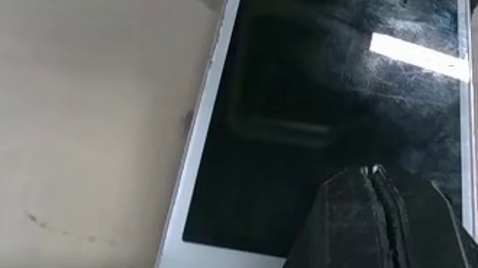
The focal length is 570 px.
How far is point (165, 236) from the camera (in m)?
0.097
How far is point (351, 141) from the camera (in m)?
0.107
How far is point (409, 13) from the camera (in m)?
0.126
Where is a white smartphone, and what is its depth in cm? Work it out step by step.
Pixel: (341, 63)
Opposite edges: (200, 99), (472, 168)
Apparent span = sqrt((472 - 200)^2 + (168 - 99)^2) = 281 px
Actual span: about 5.4 cm
Distance from the camera = focal length * actual span / apparent span = 570 * 5.4 / 281 = 11.0 cm
